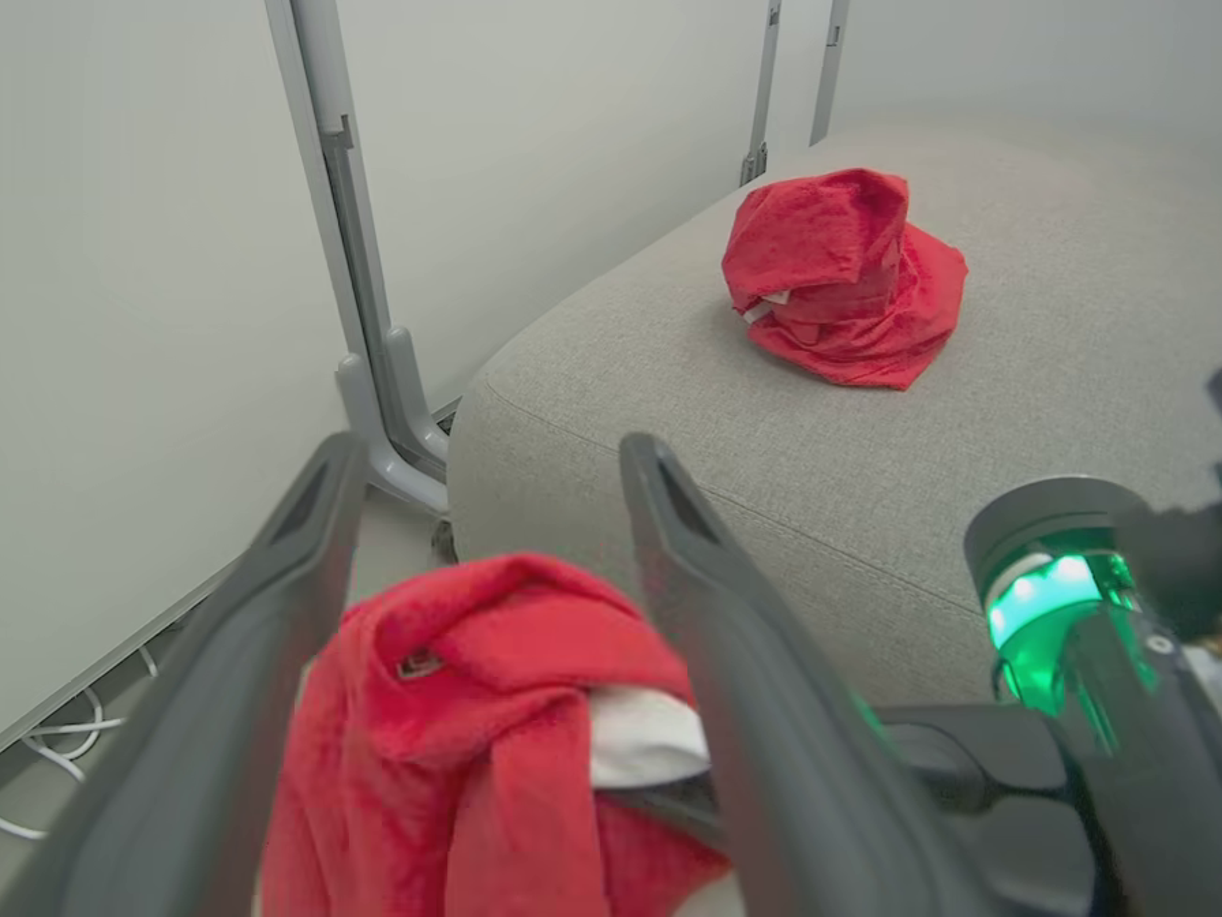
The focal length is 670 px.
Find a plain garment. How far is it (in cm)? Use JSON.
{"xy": [839, 274], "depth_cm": 42.3}
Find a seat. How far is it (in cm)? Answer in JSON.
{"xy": [1072, 385], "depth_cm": 44.4}
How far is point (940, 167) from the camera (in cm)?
82.3
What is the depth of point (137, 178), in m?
0.564
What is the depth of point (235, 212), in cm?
64.4
